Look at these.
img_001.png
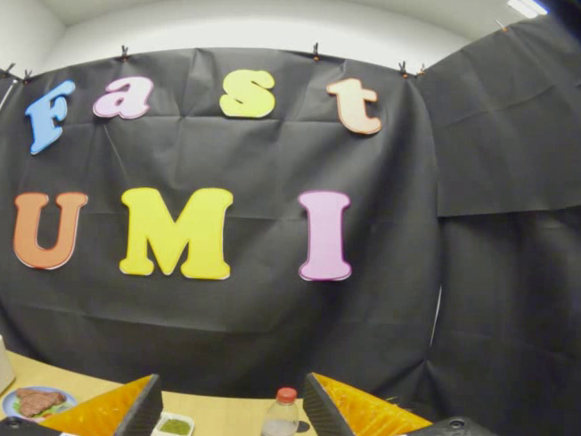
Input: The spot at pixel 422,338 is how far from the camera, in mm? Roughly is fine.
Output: 831 mm
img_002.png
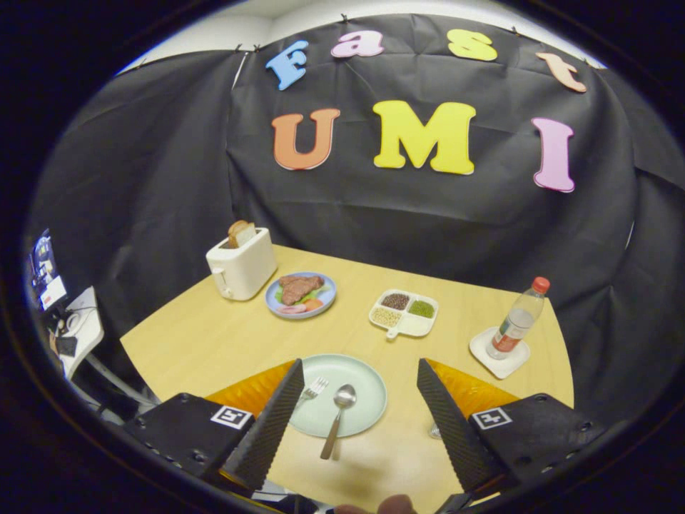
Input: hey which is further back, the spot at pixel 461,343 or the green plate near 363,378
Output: the spot at pixel 461,343
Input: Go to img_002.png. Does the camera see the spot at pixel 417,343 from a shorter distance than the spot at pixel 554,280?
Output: yes
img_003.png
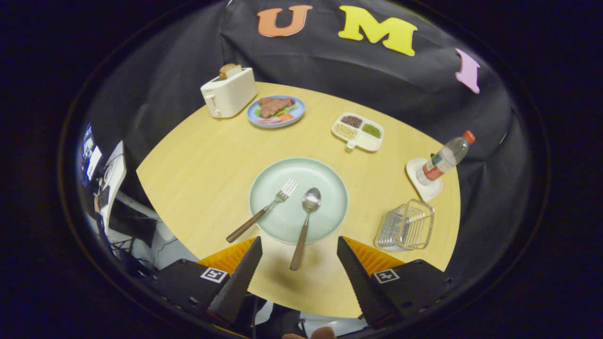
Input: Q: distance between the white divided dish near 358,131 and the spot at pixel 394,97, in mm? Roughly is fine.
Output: 376 mm
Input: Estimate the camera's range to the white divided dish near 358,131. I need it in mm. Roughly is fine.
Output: 437 mm
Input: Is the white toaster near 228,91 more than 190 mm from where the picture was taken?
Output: yes
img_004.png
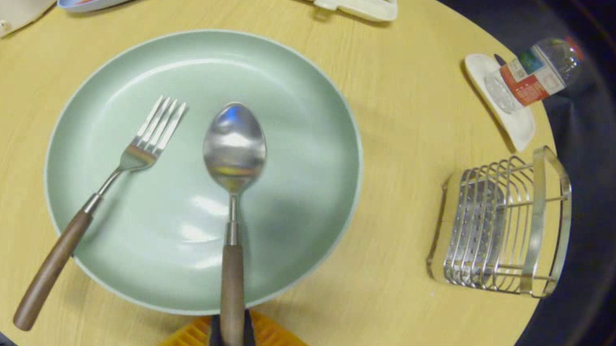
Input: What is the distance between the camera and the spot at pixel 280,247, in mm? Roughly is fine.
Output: 145 mm
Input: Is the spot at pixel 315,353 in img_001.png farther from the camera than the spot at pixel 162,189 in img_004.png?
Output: yes
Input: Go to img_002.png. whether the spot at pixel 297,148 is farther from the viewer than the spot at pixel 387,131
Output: yes
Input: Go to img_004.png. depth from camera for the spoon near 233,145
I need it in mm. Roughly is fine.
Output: 147 mm
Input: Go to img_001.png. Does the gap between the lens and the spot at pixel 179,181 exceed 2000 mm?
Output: no
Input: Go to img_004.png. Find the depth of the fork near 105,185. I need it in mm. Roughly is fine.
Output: 118 mm
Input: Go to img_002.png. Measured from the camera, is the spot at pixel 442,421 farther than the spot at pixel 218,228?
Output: no
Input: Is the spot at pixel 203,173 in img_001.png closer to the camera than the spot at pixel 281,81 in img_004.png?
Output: no
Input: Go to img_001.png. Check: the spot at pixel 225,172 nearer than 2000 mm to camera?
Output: yes
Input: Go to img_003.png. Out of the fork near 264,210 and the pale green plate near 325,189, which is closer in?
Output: the fork
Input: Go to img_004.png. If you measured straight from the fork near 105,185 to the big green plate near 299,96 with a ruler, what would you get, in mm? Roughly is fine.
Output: 143 mm
